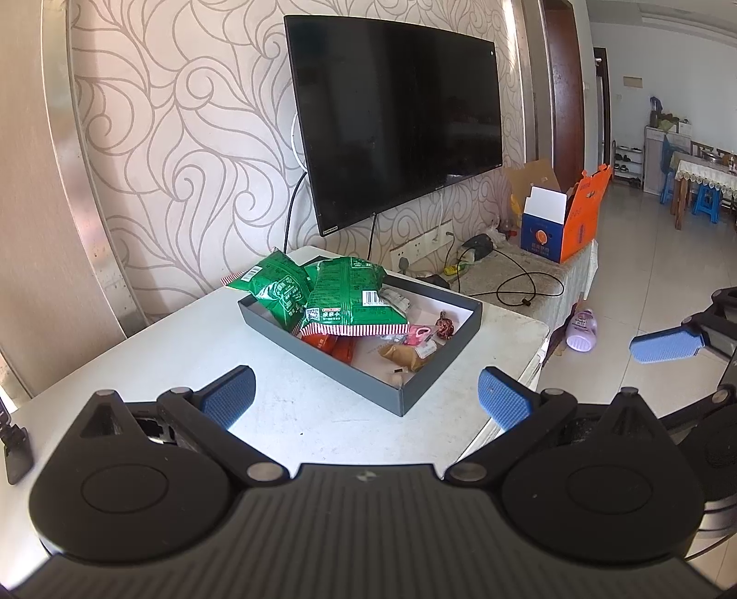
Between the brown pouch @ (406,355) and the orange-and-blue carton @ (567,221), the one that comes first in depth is the brown pouch.
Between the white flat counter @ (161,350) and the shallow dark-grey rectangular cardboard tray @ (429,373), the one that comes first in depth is the shallow dark-grey rectangular cardboard tray.
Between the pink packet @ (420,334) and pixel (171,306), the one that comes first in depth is the pink packet @ (420,334).
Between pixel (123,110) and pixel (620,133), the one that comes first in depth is pixel (123,110).
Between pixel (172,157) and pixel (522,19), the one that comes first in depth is pixel (172,157).
